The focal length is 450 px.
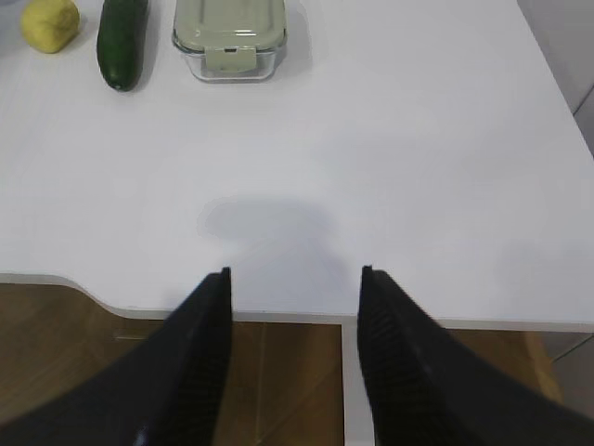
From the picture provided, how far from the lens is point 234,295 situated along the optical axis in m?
0.331

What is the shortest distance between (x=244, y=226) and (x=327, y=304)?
9.1cm

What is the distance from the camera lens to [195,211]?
1.218 ft

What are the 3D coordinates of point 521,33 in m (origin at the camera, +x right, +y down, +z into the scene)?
(0.255, -0.198, 0.528)

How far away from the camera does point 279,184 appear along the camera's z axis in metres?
0.390

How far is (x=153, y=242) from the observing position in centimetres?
35.4

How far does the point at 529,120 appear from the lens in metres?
0.447

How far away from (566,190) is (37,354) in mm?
1113

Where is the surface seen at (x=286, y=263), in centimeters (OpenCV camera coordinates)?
(-1.0, 4.4, 34.8)

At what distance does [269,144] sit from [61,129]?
0.619ft

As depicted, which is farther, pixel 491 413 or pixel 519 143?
pixel 519 143

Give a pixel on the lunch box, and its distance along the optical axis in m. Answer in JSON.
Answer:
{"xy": [229, 38], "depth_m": 0.414}

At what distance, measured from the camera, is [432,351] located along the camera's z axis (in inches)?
3.14

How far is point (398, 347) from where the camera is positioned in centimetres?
8.6

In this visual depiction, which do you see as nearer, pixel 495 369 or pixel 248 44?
pixel 495 369

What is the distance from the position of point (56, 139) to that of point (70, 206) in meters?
0.078

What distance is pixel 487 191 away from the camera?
0.394 m

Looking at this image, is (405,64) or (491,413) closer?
(491,413)
